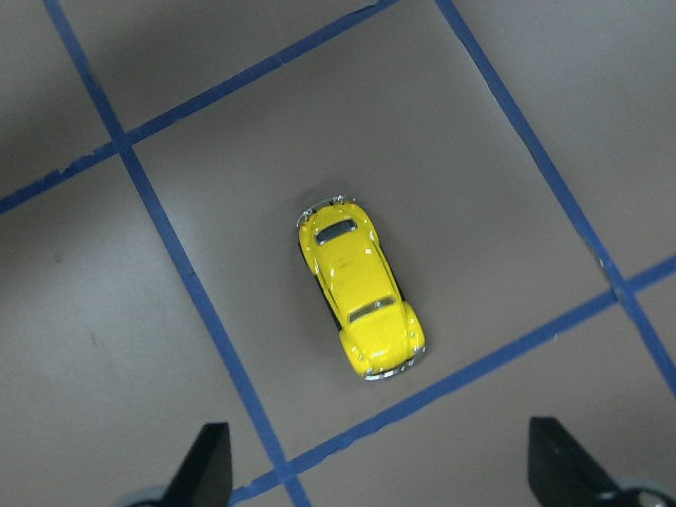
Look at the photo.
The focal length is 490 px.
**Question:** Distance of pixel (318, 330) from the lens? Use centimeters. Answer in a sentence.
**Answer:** The distance from the camera to pixel (318, 330) is 31.8 centimeters.

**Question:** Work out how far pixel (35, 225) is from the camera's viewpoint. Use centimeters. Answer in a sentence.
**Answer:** From where the picture was taken, pixel (35, 225) is about 33.1 centimeters away.

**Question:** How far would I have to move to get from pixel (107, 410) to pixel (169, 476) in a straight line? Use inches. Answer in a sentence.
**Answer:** Taking depth into account, pixel (107, 410) and pixel (169, 476) are 2.3 inches apart.

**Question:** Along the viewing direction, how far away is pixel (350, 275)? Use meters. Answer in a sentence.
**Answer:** Pixel (350, 275) sits 0.284 meters from the camera.

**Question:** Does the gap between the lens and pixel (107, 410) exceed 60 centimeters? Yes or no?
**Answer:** No

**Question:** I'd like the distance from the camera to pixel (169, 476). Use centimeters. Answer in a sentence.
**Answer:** Relative to the camera, pixel (169, 476) sits at a depth of 31.0 centimeters.

